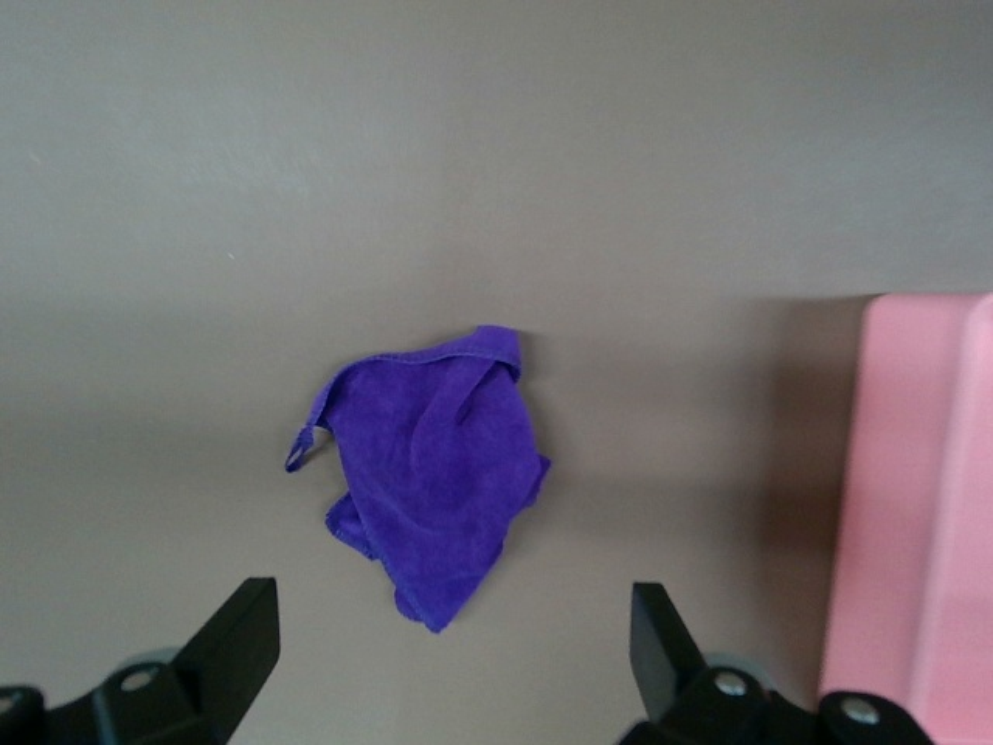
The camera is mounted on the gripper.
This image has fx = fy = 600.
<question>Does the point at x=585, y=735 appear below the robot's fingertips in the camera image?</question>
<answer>Yes.</answer>
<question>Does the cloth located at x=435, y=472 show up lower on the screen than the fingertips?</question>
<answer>No.</answer>
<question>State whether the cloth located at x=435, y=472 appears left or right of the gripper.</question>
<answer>Left.</answer>
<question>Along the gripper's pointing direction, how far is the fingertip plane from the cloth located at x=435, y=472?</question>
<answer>The cloth located at x=435, y=472: 7.3 inches.</answer>
